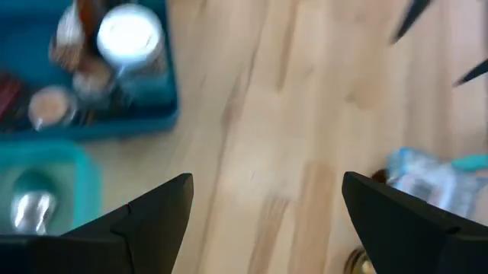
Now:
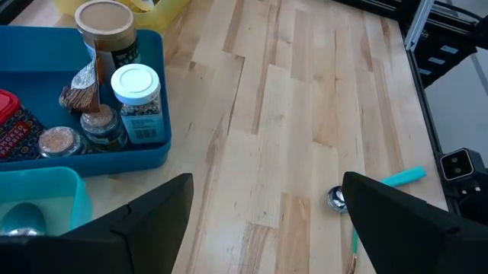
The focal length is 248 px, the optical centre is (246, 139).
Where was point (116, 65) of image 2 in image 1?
[106, 6]
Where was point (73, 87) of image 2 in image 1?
[59, 40]
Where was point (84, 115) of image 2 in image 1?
[76, 75]
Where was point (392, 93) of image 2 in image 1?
[453, 37]
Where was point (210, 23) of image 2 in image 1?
out of view
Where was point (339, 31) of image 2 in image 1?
out of view
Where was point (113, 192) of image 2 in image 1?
[121, 158]
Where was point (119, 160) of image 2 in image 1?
[122, 129]
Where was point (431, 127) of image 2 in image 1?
out of view
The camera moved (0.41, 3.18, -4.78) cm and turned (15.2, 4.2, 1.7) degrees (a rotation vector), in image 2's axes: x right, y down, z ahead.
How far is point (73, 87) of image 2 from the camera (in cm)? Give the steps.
Same point in image 1: (59, 40)
Lens distortion: small
With the camera's turn undone = (59, 40) rotated by (-15.2, -4.2, -1.7) degrees = (41, 113)
Disparity in x = 41 − 73 = -32 px
Pixels from centre = 41 − 246 = -205 px
Depth = (focal length × move right − pixels from centre × move ahead) / disparity = (248 × 0.41 − (-205) × (-4.78)) / (-32) = (101.68 − 979.9) / (-32) = -878.22 / (-32) = 27.4 cm
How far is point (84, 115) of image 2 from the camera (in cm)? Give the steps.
Same point in image 1: (76, 75)
Lens distortion: small
With the camera's turn undone = (76, 75) rotated by (-15.2, -4.2, -1.7) degrees = (53, 146)
Disparity in x = 53 − 84 = -31 px
Pixels from centre = 53 − 246 = -193 px
Depth = (focal length × move right − pixels from centre × move ahead) / disparity = (248 × 0.41 − (-193) × (-4.78)) / (-31) = (101.68 − 922.54) / (-31) = -820.86 / (-31) = 26.5 cm
